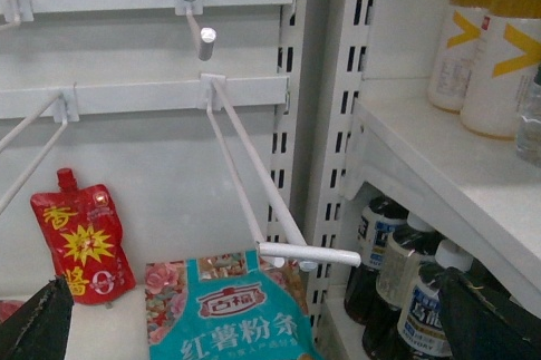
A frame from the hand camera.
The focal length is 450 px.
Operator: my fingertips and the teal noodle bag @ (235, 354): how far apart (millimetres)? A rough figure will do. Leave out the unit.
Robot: 365
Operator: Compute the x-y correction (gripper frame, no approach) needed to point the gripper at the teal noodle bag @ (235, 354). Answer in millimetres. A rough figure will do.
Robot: right: 15, down: 287
